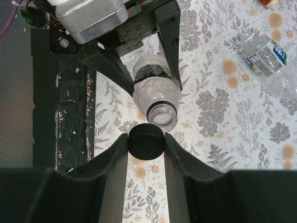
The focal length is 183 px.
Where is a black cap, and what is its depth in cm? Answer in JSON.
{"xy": [146, 140], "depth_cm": 13.8}
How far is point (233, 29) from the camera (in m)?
0.470
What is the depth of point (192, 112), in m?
0.466
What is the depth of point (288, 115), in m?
0.494
